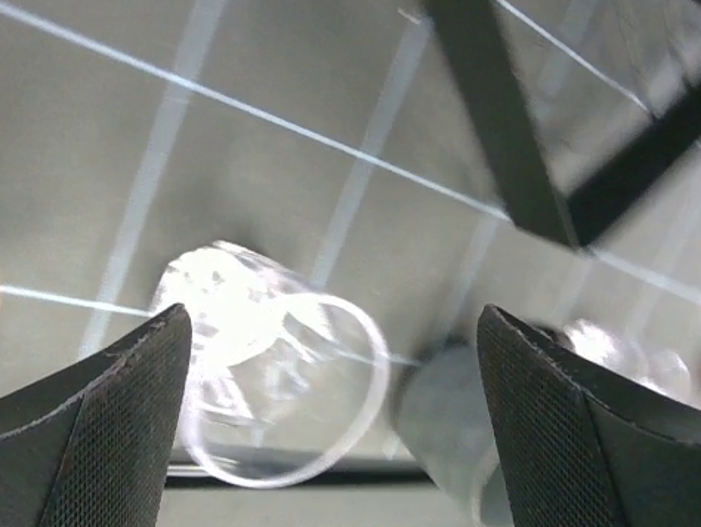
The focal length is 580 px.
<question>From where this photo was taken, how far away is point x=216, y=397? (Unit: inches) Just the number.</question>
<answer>12.3</answer>
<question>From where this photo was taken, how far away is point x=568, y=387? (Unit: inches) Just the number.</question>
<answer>3.7</answer>
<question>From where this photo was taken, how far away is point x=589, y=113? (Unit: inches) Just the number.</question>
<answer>15.0</answer>
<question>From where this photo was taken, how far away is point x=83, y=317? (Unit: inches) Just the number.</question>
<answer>10.4</answer>
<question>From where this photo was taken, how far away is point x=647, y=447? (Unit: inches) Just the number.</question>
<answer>2.7</answer>
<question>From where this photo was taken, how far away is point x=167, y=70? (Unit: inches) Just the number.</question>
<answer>9.7</answer>
